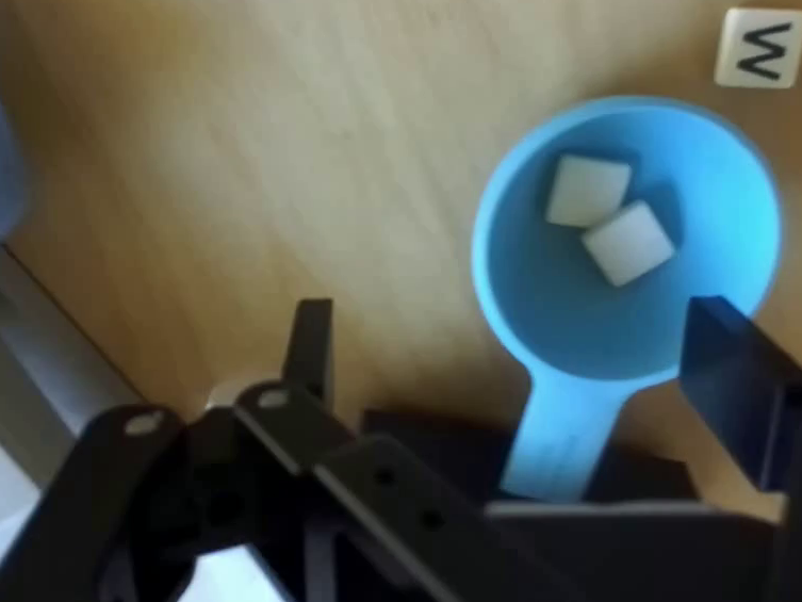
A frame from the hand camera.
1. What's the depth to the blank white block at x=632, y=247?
Roughly 20.5 centimetres.
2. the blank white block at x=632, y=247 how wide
I'd put it at 1.9 centimetres.
